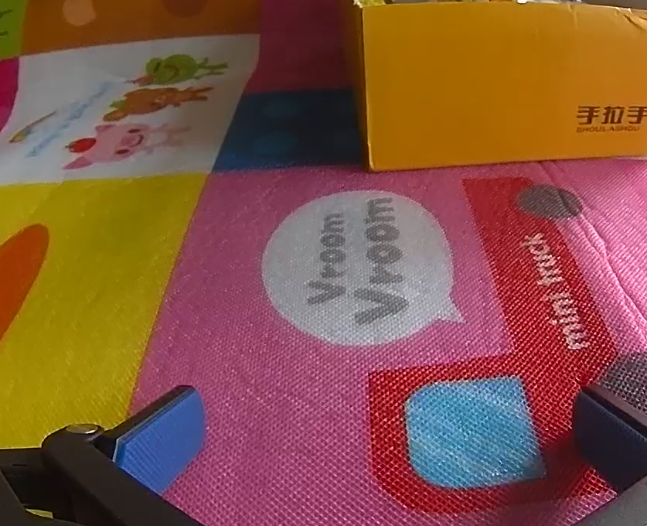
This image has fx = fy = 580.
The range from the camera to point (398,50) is 22.8 cm.
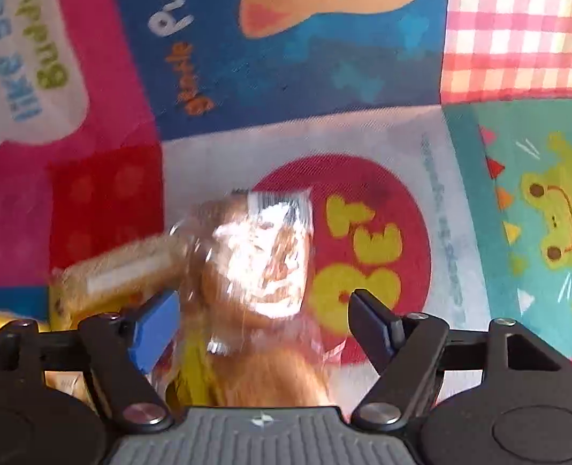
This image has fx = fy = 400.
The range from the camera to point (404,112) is 24.5 cm.
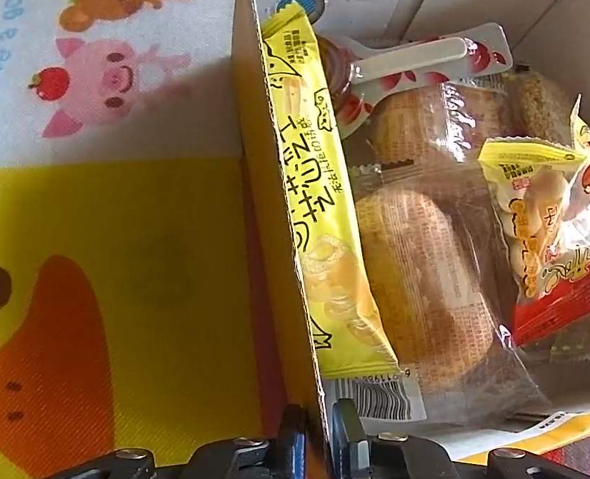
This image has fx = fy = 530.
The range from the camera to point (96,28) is 23.3 cm.
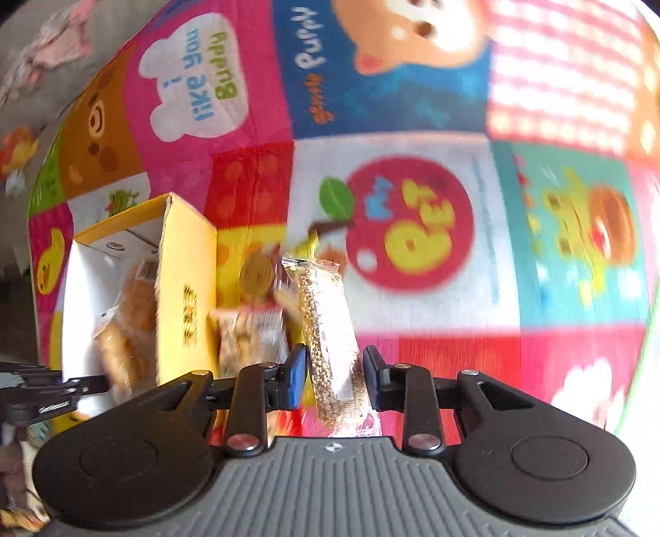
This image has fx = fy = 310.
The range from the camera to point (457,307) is 23.2 cm.
